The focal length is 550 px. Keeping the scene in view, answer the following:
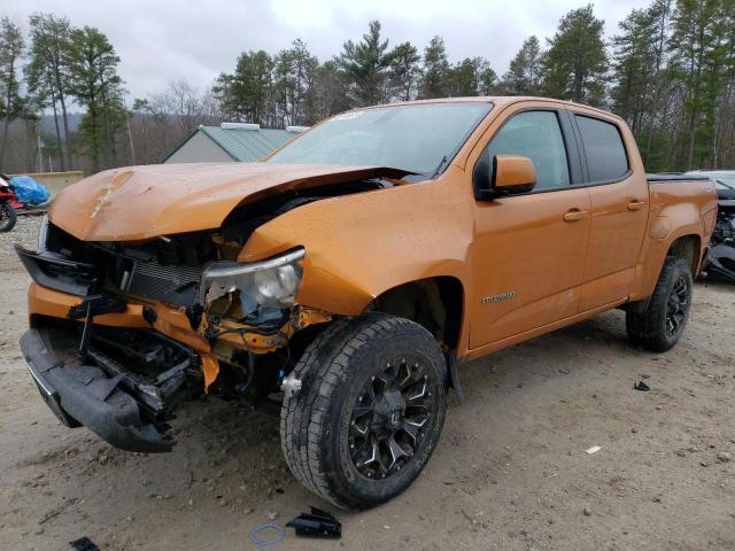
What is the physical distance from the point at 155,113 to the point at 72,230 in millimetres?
59665

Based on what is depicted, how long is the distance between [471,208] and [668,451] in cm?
183

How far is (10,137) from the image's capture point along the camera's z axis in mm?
50938

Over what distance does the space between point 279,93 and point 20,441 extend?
51.7m

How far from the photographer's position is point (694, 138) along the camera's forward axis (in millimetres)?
40312

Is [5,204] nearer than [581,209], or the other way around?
[581,209]

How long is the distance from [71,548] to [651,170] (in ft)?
142

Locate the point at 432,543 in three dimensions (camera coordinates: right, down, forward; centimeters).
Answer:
(27, 113, 234)

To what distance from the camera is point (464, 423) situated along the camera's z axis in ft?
11.4

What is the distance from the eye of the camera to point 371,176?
8.33ft

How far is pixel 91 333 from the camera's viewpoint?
8.55ft

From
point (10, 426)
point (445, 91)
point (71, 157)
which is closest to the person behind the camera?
point (10, 426)

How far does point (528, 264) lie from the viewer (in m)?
3.18

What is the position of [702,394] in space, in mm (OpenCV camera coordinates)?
(2434, 864, 4031)

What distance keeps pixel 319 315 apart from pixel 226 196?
59cm

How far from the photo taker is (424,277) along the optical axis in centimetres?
249

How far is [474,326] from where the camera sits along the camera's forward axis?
2.95 m

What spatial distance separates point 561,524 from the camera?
2.49m

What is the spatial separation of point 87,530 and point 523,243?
8.39 feet

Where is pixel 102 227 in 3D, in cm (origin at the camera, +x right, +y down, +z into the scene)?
(-111, -20, 233)

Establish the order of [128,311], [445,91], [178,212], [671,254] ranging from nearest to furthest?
[178,212], [128,311], [671,254], [445,91]

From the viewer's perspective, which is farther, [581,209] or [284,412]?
[581,209]
